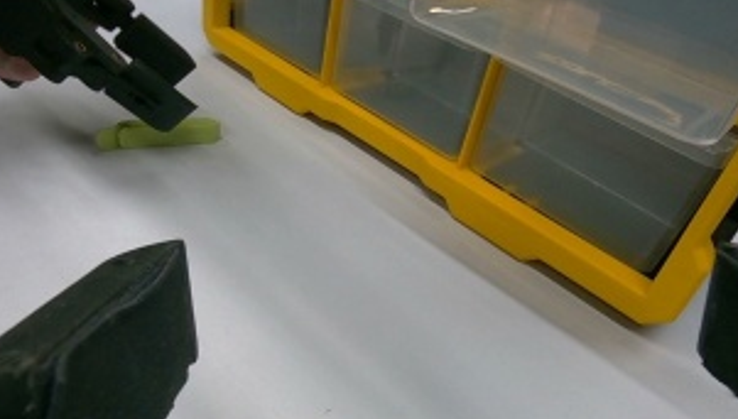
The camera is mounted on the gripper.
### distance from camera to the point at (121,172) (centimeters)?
28.9

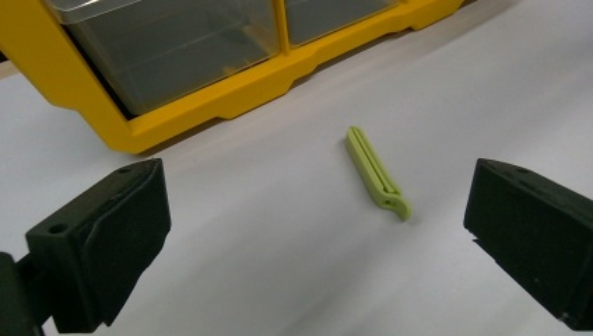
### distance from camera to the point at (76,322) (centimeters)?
6.2

